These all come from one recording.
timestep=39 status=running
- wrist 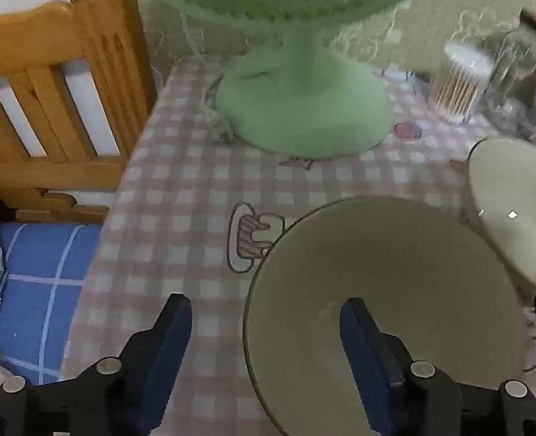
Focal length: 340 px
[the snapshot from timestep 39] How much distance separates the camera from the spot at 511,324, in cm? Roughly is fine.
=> 12
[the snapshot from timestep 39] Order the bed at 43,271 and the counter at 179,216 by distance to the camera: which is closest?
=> counter
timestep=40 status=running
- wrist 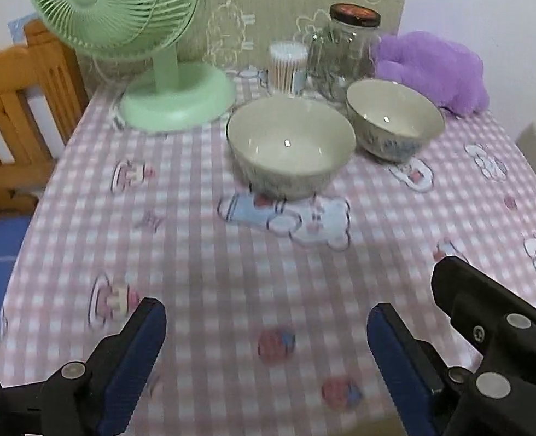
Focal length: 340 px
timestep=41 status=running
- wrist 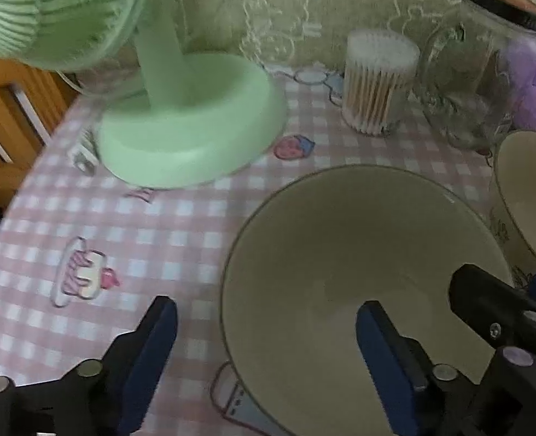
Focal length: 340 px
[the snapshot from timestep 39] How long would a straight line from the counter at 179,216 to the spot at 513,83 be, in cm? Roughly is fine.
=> 35
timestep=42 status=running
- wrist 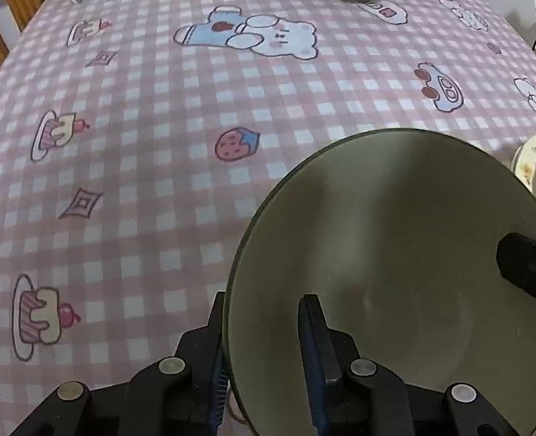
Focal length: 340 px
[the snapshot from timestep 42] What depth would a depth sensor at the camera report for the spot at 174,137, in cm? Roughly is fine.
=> 22
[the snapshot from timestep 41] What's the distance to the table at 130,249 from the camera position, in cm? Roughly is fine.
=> 21
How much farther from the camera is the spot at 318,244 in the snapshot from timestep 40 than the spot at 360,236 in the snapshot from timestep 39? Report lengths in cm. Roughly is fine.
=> 17
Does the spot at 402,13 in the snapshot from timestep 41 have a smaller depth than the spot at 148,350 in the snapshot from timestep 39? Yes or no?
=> no
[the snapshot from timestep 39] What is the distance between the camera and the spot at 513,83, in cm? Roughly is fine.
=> 26
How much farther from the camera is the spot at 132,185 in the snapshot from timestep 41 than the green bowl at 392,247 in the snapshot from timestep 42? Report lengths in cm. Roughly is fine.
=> 12
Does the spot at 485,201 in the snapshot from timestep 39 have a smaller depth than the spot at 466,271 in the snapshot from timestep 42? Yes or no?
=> no
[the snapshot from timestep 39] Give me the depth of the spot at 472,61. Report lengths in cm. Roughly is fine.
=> 26
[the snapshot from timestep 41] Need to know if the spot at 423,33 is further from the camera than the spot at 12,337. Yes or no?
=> yes
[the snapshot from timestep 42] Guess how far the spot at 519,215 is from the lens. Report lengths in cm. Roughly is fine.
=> 10
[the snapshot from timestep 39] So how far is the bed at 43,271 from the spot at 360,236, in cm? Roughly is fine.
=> 57
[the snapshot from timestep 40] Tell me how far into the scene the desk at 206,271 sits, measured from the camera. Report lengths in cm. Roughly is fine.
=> 29
